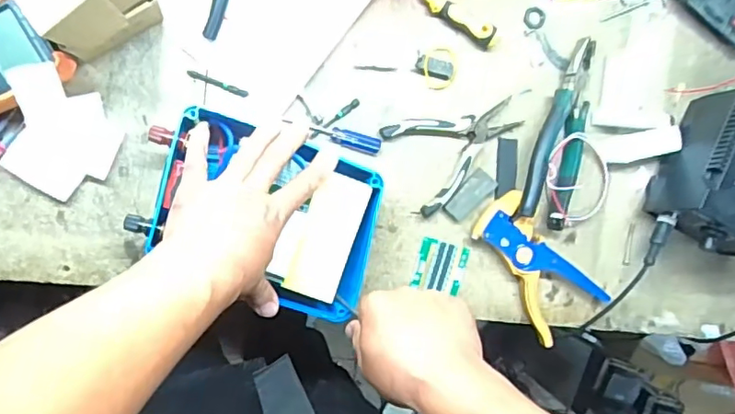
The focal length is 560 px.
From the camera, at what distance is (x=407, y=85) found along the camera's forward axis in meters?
0.608

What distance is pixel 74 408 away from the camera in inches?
9.17

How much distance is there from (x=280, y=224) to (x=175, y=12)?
259mm

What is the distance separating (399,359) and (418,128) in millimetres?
275

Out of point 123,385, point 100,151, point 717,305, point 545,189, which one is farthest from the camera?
point 717,305

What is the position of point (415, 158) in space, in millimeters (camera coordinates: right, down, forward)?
(50, -51, 607)

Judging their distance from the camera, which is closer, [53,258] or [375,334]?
[375,334]

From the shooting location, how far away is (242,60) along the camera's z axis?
0.574 m

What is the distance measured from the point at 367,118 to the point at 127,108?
9.64 inches

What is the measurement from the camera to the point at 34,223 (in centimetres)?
54.7

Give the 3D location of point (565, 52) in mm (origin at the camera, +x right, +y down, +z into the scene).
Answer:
(213, -166, 628)

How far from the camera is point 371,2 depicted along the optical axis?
590 millimetres

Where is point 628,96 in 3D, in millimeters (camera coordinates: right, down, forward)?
(288, -123, 647)

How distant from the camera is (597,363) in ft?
3.579

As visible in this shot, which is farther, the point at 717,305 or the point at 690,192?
the point at 717,305

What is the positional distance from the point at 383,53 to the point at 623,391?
819 mm

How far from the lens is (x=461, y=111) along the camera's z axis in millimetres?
611

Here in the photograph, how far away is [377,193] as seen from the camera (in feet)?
1.766

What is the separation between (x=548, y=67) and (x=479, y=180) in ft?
0.473

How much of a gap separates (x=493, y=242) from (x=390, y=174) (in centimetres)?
13.2

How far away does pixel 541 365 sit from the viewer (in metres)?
1.178

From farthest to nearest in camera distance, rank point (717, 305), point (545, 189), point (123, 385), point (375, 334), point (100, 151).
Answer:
point (717, 305) > point (545, 189) > point (100, 151) > point (375, 334) > point (123, 385)

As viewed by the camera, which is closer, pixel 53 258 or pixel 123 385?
pixel 123 385
